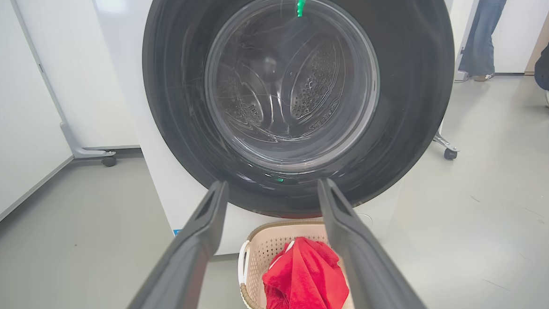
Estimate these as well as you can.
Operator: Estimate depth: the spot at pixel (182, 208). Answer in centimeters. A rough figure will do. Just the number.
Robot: 58
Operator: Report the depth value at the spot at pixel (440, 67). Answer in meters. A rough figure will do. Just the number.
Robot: 0.32
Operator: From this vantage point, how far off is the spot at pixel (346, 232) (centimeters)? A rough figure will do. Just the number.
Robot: 7
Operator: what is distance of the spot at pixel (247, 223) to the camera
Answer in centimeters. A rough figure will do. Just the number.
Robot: 58
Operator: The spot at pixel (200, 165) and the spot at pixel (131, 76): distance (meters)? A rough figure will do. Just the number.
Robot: 0.20
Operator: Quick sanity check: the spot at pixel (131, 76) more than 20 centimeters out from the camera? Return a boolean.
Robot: true
